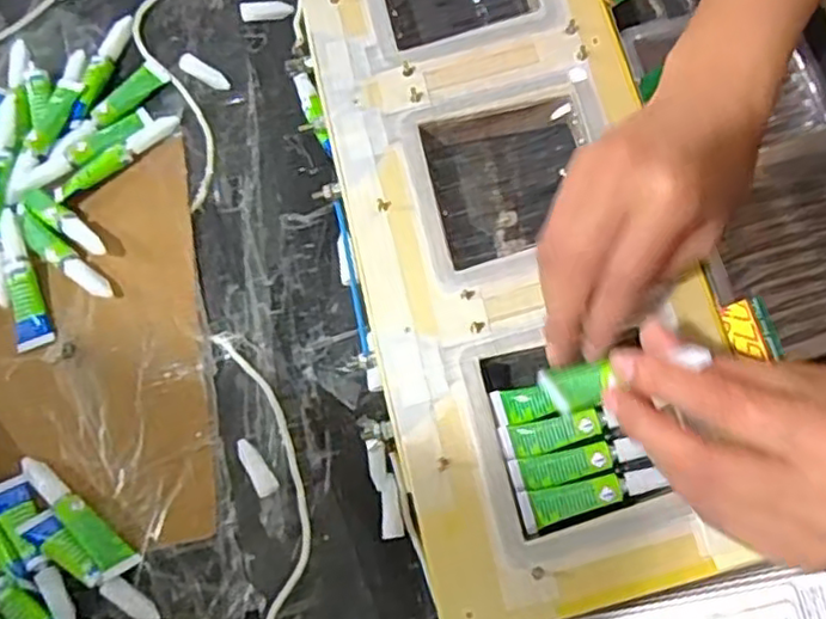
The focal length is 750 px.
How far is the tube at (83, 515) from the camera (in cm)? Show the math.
Opposite edges: (28, 457), (121, 574)
True size ≈ 7.7 cm
Apparent size = √((121 − 28)² + (574 − 457)²) = 149 px
Distance = focal length × true size ÷ apparent size = 750 × 7.7 ÷ 149 = 38.8 cm
